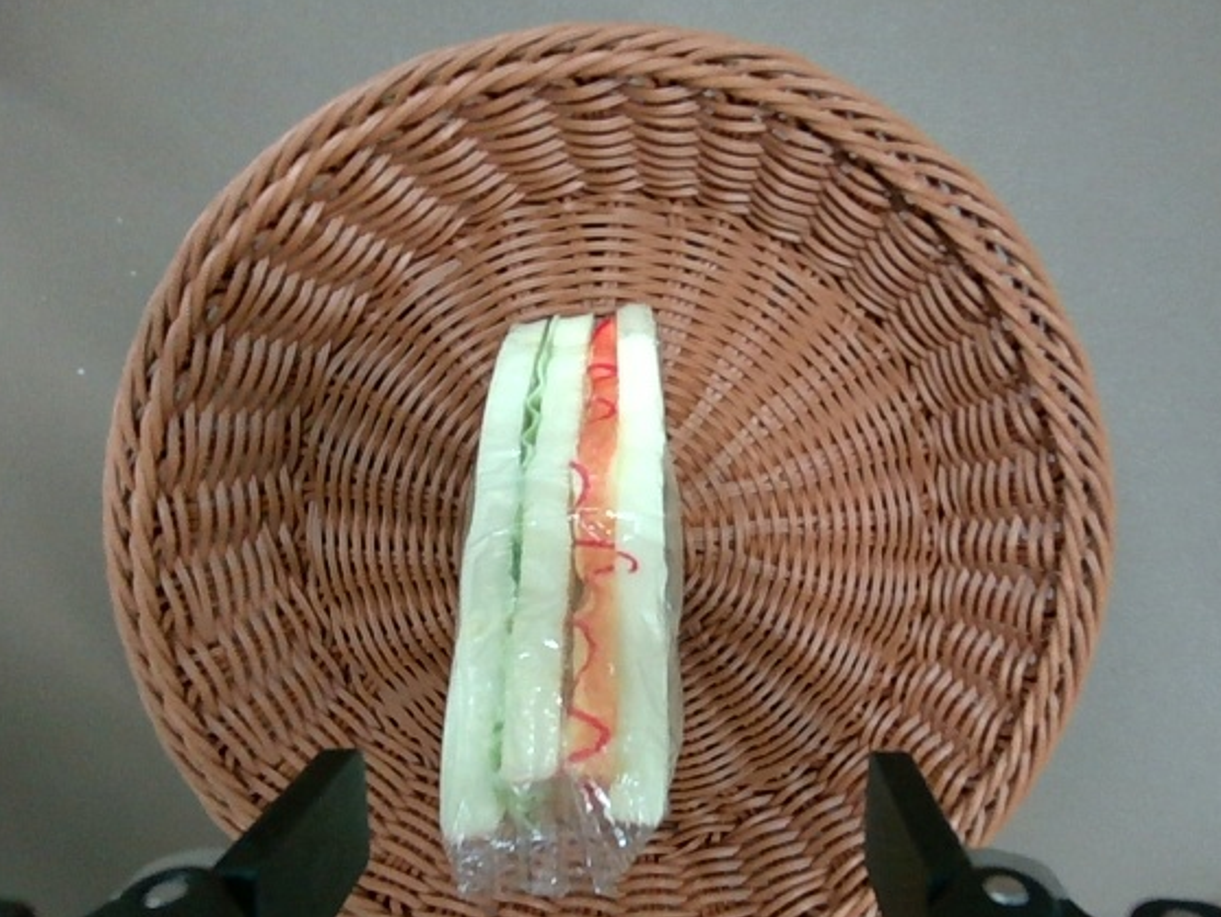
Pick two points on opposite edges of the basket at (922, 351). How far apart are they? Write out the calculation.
Physical size ≈ 29.2 cm
Edge pixels: (103, 513), (1112, 513)
Size in pixels = 1112 - 103 = 1009 px
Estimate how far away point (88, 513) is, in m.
0.293
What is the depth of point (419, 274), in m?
0.273
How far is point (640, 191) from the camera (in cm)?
27.2
